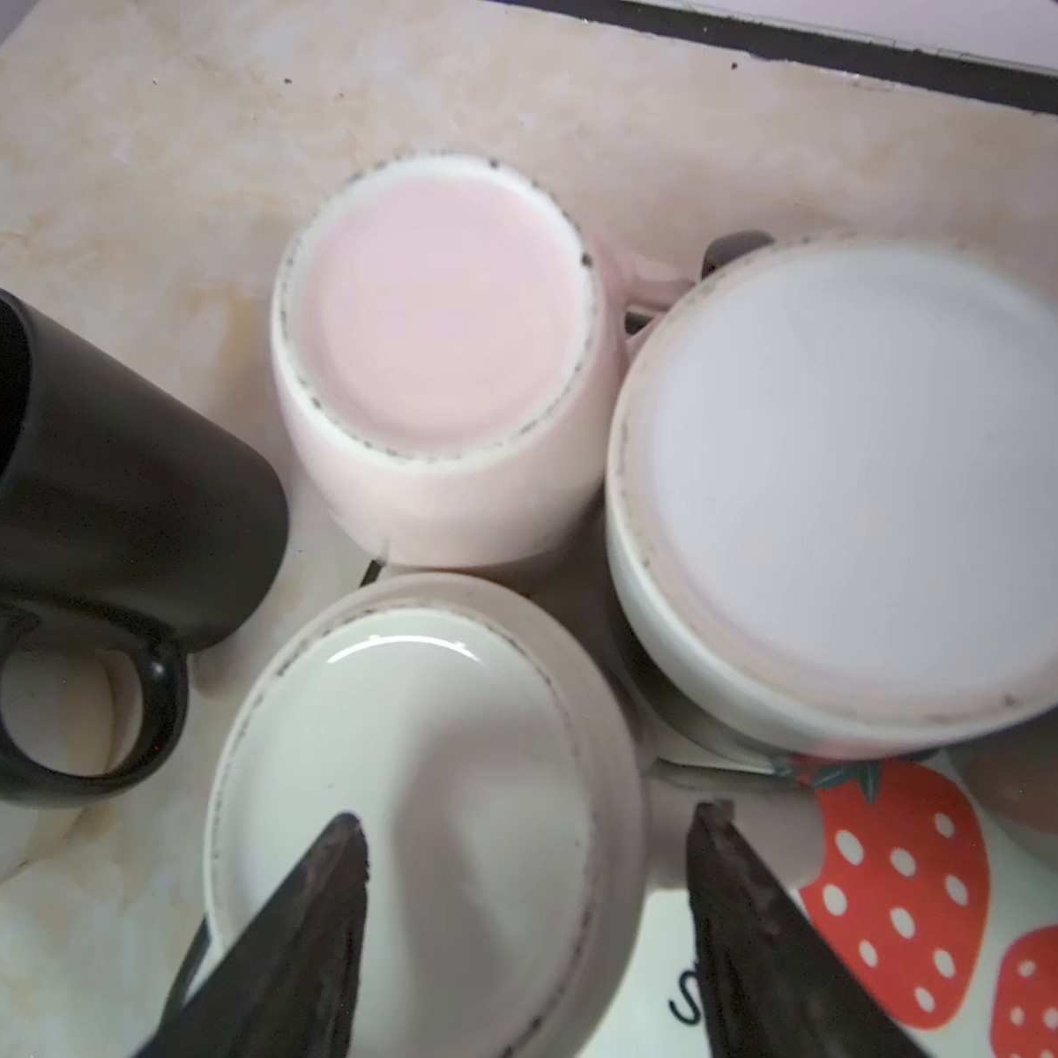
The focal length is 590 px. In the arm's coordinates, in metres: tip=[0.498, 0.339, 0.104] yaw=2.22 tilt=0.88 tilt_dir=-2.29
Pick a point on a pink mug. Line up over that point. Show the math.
Pink mug: pixel (433, 349)
Spot straight below the gripper: (516, 841)
Gap right in the picture ≈ -0.006 m
Gap up in the picture ≈ 0.067 m
Picture right, in the arm's axes = (cos(yaw), sin(yaw)) = (cos(2.22), sin(2.22)) = (-0.605, 0.797)
Picture up, in the arm's axes = (-sin(yaw), cos(yaw)) = (-0.797, -0.605)
Move = gap right × picture right + gap up × picture up = -0.006 × (-0.605, 0.797) + 0.067 × (-0.797, -0.605) = (-0.050, -0.045) m
New position = tip + move = (0.498, 0.339) + (-0.050, -0.045) = (0.448, 0.294) m
Distance to move = √((-0.050)² + (-0.045)²) = 0.067 m
Lined up before the move (within 0.02 m)? 0.067 ≥ 0.02, so no
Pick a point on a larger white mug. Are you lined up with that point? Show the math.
Larger white mug: pixel (891, 477)
Spot straight below the gripper: (516, 841)
Gap right in the picture ≈ 0.057 m
Gap up in the picture ≈ 0.043 m
Picture right, in the arm's axes = (cos(yaw), sin(yaw)) = (cos(2.22), sin(2.22)) = (-0.605, 0.797)
Picture up, in the arm's axes = (-sin(yaw), cos(yaw)) = (-0.797, -0.605)
Move = gap right × picture right + gap up × picture up = 0.057 × (-0.605, 0.797) + 0.043 × (-0.797, -0.605) = (-0.069, 0.019) m
New position = tip + move = (0.498, 0.339) + (-0.069, 0.019) = (0.429, 0.358) m
Distance to move = √((-0.069)² + 0.019²) = 0.072 m
Lined up (within 0.02 m)? 0.072 ≥ 0.02, so no
